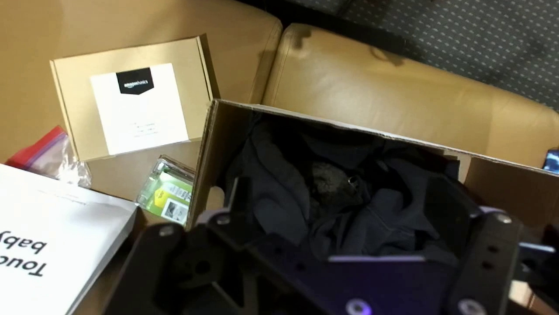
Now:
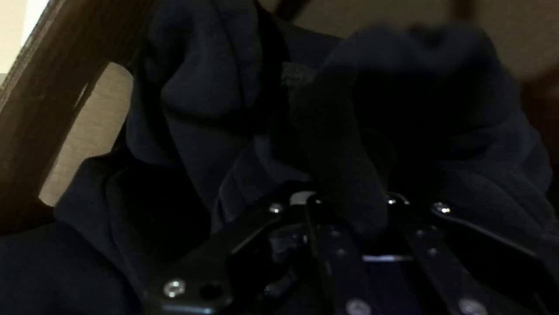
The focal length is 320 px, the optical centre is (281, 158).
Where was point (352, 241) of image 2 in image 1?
on the gripper
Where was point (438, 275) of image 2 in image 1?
on the gripper
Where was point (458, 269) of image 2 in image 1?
on the gripper
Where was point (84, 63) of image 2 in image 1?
[202, 205]
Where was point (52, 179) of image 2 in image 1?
hidden
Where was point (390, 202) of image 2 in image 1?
on the gripper
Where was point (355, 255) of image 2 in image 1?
on the gripper
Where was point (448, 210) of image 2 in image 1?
on the gripper
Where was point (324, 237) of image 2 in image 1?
on the gripper
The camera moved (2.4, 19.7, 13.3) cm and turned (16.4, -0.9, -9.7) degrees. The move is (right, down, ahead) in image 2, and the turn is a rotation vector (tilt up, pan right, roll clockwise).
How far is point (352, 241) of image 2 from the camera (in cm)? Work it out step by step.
In image 1: it moves with the camera, so can't triangulate
Depth ≈ 9.6 cm
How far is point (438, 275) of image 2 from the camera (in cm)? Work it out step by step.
In image 1: it moves with the camera, so can't triangulate
Depth ≈ 8.1 cm
